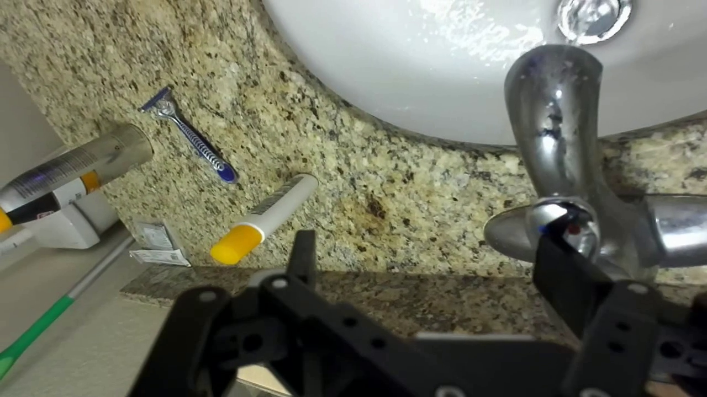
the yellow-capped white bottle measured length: 118 mm
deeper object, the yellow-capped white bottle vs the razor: the razor
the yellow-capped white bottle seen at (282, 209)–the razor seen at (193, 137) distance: 169 mm
